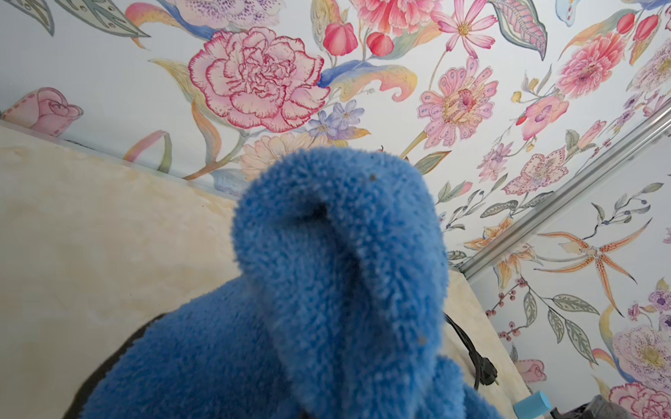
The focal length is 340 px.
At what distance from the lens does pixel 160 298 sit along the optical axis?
33.1cm

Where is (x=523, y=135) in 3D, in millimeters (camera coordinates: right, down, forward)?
(360, -133, 615)

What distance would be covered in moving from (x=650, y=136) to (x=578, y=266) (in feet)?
1.033

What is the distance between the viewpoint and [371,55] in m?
0.405

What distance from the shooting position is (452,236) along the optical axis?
81.1 centimetres

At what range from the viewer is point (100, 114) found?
36.8cm

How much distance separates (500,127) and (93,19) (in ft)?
1.909

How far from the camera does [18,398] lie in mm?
238

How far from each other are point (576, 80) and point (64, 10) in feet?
2.311

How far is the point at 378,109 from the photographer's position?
47.0 centimetres

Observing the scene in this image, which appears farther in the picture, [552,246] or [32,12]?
[552,246]

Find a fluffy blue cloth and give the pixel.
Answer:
[322, 318]

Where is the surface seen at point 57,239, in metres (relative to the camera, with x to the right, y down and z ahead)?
(-0.231, 0.021, 0.304)

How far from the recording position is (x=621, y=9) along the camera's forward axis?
1.518ft

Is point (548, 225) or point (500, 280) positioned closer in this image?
point (548, 225)

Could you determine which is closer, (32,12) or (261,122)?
(32,12)

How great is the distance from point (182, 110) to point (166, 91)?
2.7 cm

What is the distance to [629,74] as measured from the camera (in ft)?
1.887
